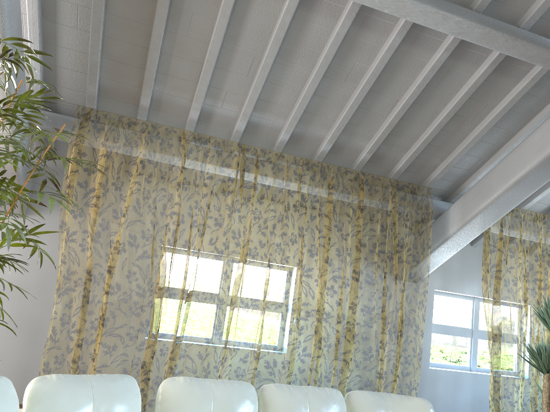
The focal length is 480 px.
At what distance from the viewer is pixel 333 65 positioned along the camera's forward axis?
386 cm

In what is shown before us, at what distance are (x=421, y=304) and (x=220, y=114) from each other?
7.07 metres

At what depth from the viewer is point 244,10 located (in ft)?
11.3

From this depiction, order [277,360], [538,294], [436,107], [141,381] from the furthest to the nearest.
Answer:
[538,294] → [141,381] → [277,360] → [436,107]

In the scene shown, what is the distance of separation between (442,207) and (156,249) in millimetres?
6448

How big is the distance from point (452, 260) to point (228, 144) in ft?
19.0

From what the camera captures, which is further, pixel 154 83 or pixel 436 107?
pixel 436 107

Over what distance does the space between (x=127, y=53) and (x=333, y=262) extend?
7176mm

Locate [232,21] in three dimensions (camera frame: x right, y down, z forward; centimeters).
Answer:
(-31, -137, 352)

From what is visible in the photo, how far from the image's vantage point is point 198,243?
386 inches

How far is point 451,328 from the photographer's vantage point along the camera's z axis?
235 inches

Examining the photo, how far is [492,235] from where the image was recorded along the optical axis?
10.9 meters

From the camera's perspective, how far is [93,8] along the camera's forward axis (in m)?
3.35

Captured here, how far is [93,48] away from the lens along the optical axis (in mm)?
3609

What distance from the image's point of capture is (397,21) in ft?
11.6

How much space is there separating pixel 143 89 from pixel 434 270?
3998 mm

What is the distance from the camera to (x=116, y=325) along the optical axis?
30.4 ft

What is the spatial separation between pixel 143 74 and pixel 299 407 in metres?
2.86

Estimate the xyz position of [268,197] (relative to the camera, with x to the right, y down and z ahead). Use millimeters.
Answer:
(-134, -180, 10326)

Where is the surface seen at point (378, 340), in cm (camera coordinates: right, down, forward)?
(211, 274, 971)

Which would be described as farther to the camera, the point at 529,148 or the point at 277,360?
the point at 277,360

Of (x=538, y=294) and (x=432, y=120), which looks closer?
(x=432, y=120)

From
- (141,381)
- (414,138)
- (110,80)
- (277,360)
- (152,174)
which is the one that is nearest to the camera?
(110,80)
